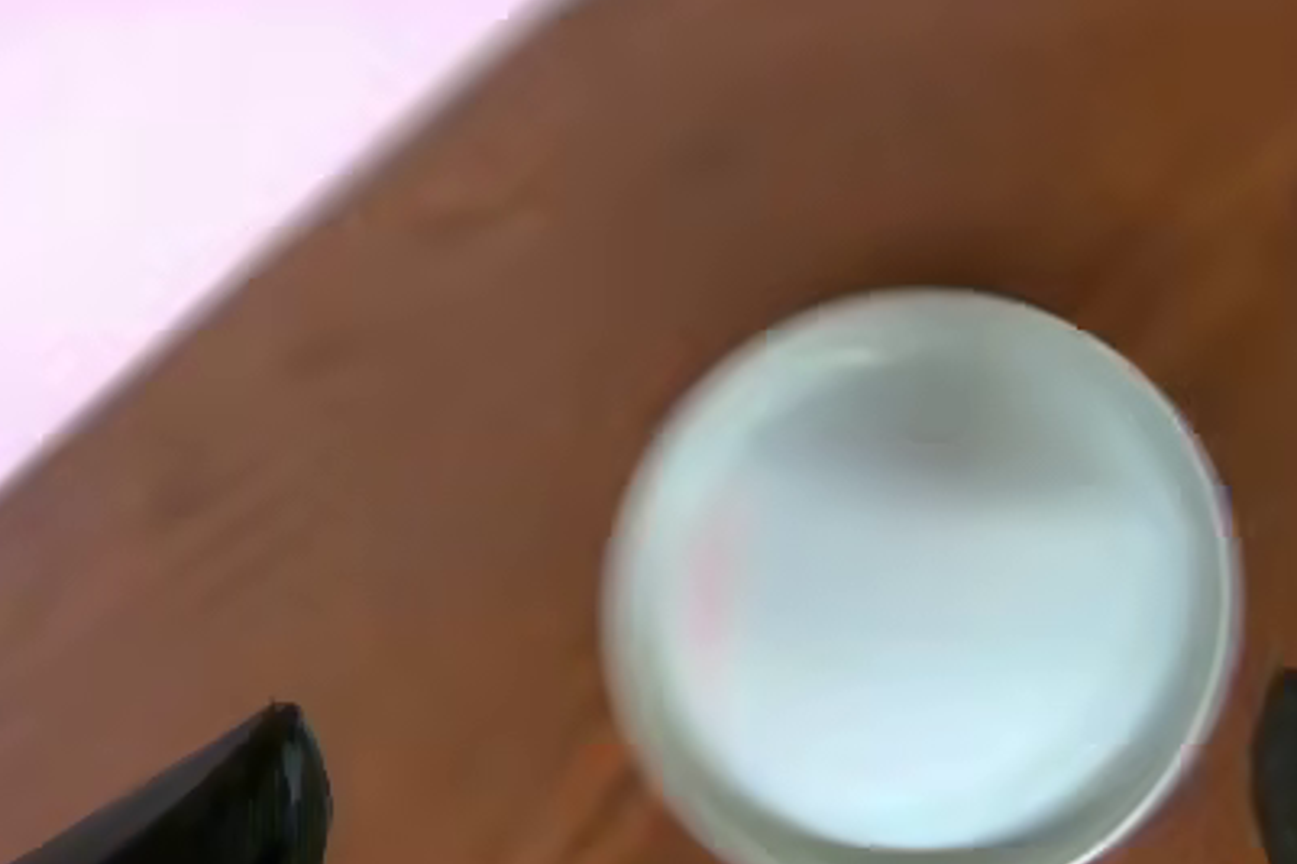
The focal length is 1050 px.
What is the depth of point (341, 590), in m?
0.410
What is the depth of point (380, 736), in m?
0.375
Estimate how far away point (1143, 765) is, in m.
0.277
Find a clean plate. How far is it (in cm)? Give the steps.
Position in the image: (926, 600)
Endpoints: (599, 603), (1237, 603)
Size in pixels = 1237 − 599 = 638 px
Real size ≈ 20.2 cm
Depth = focal length × real size / size in pixels = 1050 × 20.2 / 638 = 33.2 cm
